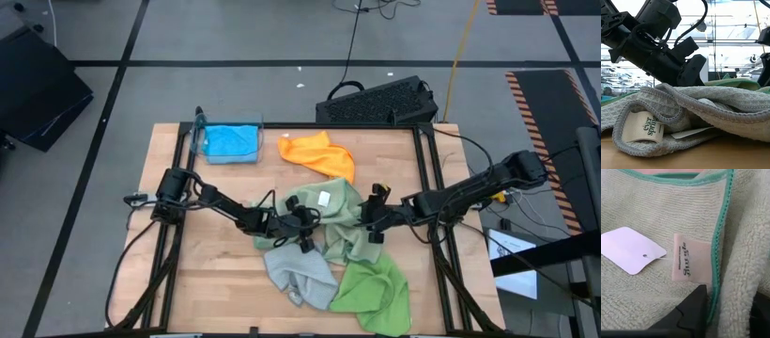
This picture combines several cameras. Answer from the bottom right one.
The white paper tag @ (627, 249) appears at a camera distance of 13.5 cm.
As far as I can tell, the sewn label @ (690, 264) is 12.3 cm from the camera.
The sewn label @ (690, 264) measures 2.5 cm across.
